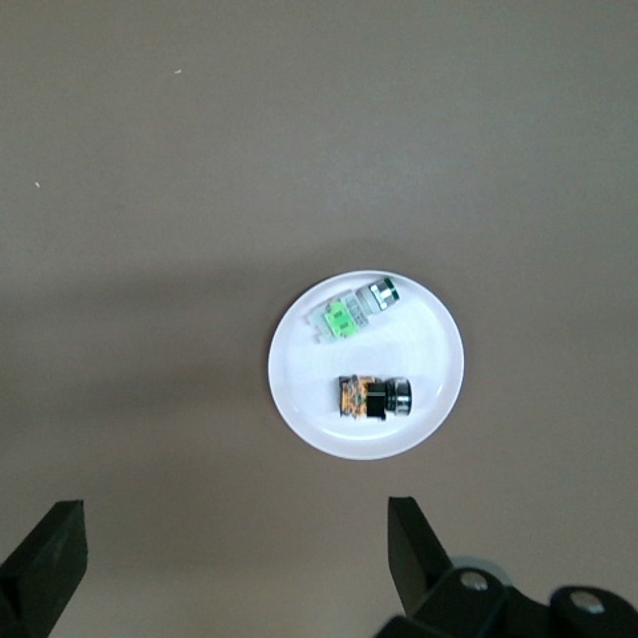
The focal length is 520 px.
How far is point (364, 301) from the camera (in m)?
0.465
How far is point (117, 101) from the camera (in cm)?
46.3
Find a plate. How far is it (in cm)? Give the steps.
Position in the image: (414, 342)
Edge pixels: (269, 365), (463, 365)
Span in pixels = 463 - 269 = 194 px
Real span ≈ 18.5 cm
Distance from the camera = focal length × real span / span in pixels = 520 × 18.5 / 194 = 49.6 cm
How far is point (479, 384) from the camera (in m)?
0.502
